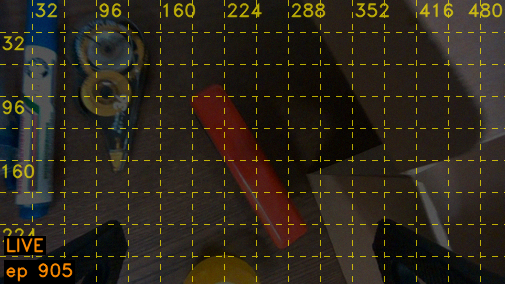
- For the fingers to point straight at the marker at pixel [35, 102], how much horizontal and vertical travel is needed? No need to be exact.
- left by 5in; up by 1in
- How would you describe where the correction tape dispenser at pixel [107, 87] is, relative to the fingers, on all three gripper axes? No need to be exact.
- left by 4in; up by 1in; forward by 3in
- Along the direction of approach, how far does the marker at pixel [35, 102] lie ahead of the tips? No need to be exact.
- 3in
